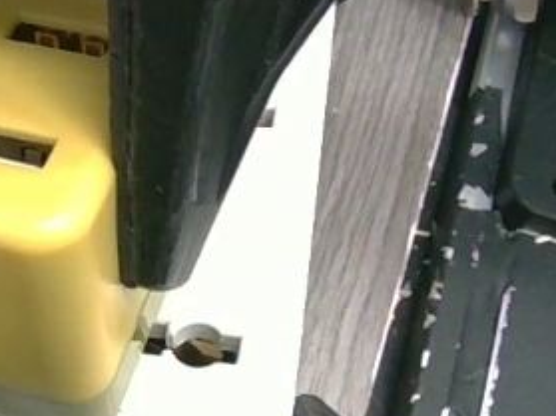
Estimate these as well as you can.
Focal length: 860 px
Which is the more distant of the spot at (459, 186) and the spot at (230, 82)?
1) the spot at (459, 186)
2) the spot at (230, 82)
1) the spot at (459, 186)
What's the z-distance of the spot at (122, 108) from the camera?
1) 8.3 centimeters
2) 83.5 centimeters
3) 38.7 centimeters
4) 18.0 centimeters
1) 8.3 centimeters
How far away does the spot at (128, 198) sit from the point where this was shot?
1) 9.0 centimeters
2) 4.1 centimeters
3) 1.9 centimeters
1) 9.0 centimeters
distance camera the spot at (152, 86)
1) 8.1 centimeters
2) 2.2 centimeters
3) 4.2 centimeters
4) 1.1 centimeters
1) 8.1 centimeters
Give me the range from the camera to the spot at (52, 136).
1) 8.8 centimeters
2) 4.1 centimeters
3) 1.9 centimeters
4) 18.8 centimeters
1) 8.8 centimeters
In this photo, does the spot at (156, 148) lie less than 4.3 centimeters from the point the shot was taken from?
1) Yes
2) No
2) No
